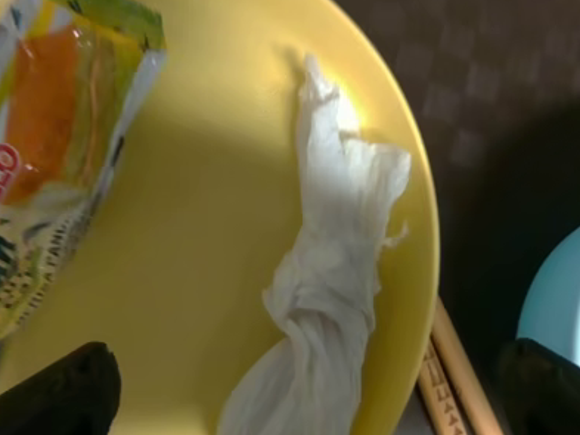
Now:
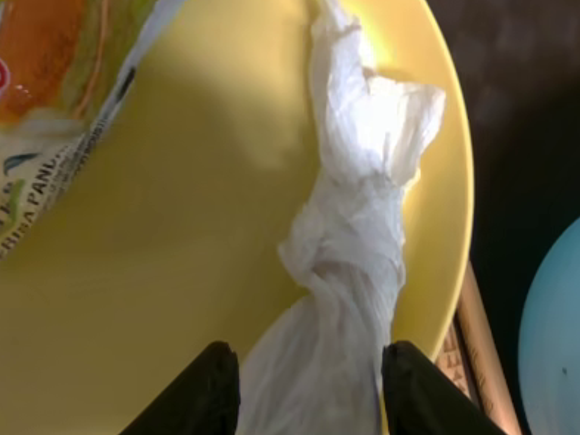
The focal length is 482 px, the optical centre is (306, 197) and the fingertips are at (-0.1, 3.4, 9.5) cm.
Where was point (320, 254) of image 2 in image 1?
[295, 302]
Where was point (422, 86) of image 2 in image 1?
[391, 148]
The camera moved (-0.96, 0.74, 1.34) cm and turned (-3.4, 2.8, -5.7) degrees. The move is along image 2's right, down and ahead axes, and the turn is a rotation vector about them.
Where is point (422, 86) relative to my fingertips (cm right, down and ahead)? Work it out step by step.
Match in image 1: (391, 148)
Lens distortion: small
Without the rotation = (391, 148) rotated by (3.4, -2.8, 5.7) degrees = (373, 127)
Shift in x = 373 − 422 = -49 px
Pixels from centre = 373 − 306 = 67 px
Depth = (focal length × move right − pixels from centre × move ahead) / shift = (482 × (-0.96) − 67 × 1.34) / (-49) = (-462.72 − 89.78) / (-49) = -552.5 / (-49) = 11.3 cm
Right of the camera = (x − centre x) × depth / focal length = (422 − 306) × 11.3 / 482 = 2.7 cm
Down from the camera = (y − centre y) × depth / focal length = (86 − 197) × 11.3 / 482 = -2.6 cm
From the fingertips = (right, down, depth) − fingertips = (2.7, -2.6, 11.3) − (-0.1, 3.4, 9.5) = (2.8, -6.0, 1.8) cm
Between the fingers? no
